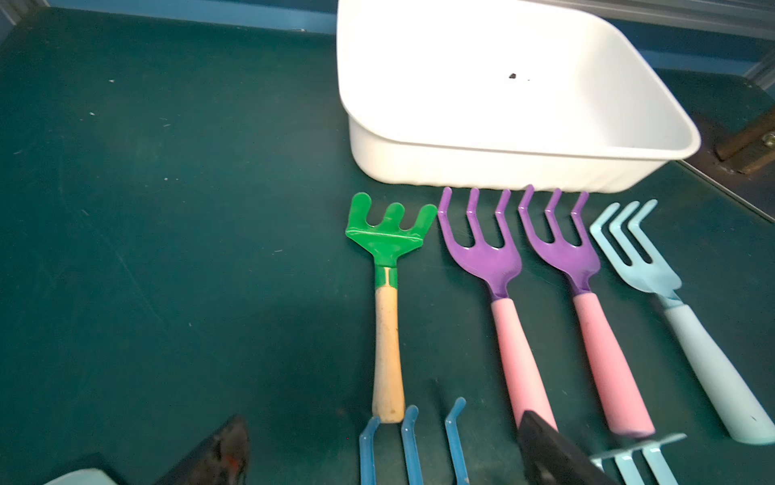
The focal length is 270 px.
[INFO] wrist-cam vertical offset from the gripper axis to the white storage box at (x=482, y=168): up: 43 mm
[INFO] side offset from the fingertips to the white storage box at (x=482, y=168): right: 86 mm
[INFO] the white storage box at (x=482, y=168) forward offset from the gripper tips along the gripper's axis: 180 mm
